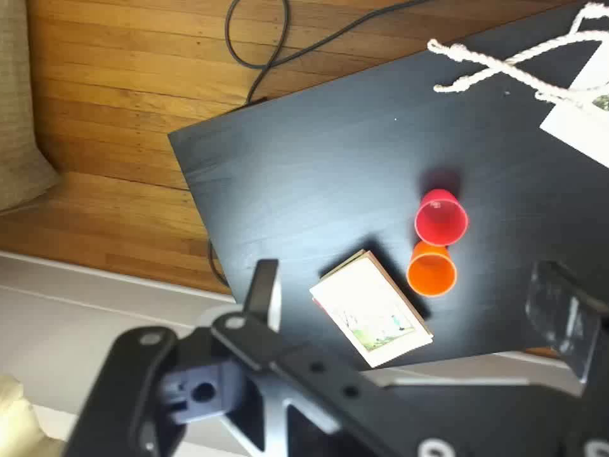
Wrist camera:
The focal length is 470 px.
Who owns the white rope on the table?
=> Can't tell from the photo
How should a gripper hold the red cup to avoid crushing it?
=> Gently, by its sides or rim
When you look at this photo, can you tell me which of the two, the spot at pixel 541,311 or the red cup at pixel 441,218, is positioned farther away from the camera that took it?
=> red cup at pixel 441,218
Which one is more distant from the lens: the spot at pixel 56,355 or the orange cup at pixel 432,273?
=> spot at pixel 56,355
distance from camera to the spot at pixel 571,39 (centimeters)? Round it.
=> 63
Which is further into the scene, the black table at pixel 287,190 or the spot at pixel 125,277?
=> spot at pixel 125,277
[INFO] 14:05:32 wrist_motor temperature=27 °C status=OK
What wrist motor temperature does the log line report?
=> The log reports a wrist motor temperature of 27 °C.
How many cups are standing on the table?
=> There are two cups on the table.
